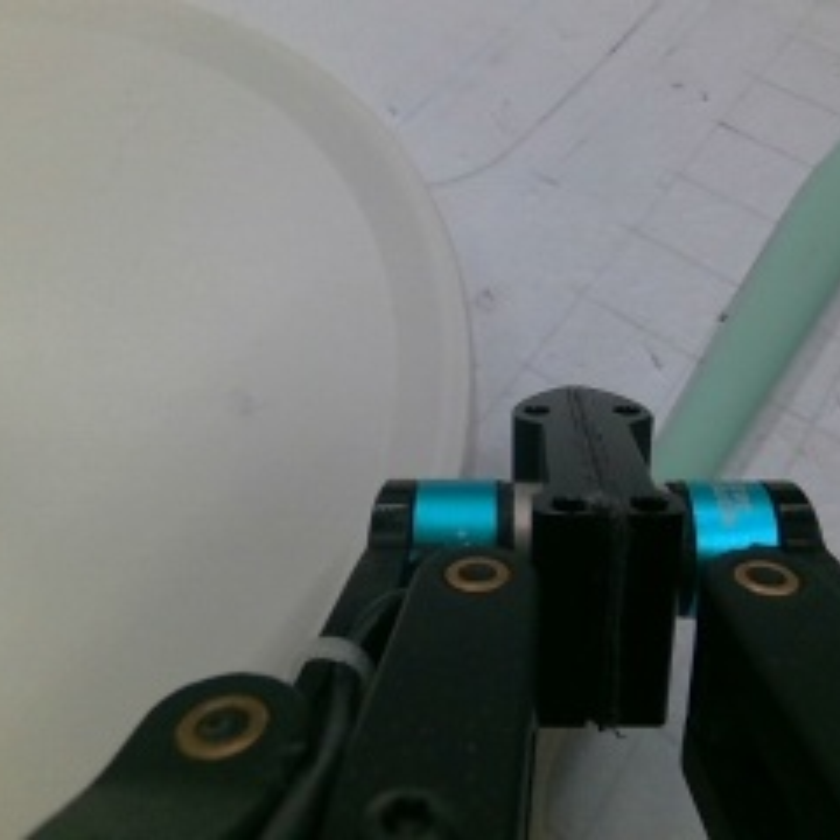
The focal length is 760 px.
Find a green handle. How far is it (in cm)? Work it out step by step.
Position in the image: (831, 215)
Opposite edges: (743, 287), (809, 326)
Size in pixels = √((809 - 743)² + (326 - 287)²) = 77 px
True size ≈ 1.4 cm
Distance from the camera = focal length · true size / size in pixels = 760 · 1.4 / 77 = 13.8 cm
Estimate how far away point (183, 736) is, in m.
0.054
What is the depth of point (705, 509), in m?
0.081
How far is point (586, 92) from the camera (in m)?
0.172
